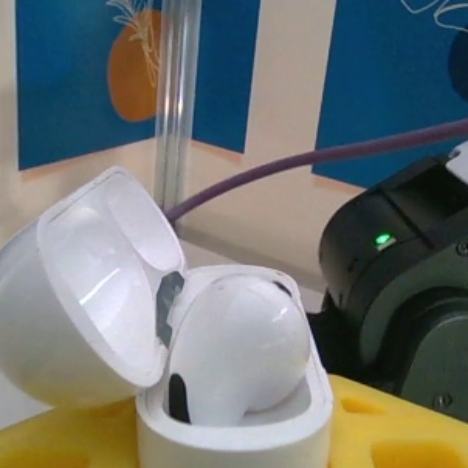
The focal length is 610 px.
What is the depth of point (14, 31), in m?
0.69
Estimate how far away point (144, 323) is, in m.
0.07
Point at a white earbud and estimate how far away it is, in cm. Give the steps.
Position in the image: (239, 360)
Endpoints: (171, 350), (309, 350)
Size in the image = 309 - 171 = 138 px
Actual size ≈ 1.5 cm
Distance = focal length × actual size / size in the image = 610 × 1.5 / 138 = 6.6 cm
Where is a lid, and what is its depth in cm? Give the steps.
Position in the image: (70, 292)
Endpoints: (35, 221), (146, 387)
Size in the image = √((146 - 35)² + (387 - 221)²) = 200 px
Actual size ≈ 2.0 cm
Distance = focal length × actual size / size in the image = 610 × 2.0 / 200 = 6.1 cm
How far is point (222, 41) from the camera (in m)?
0.88
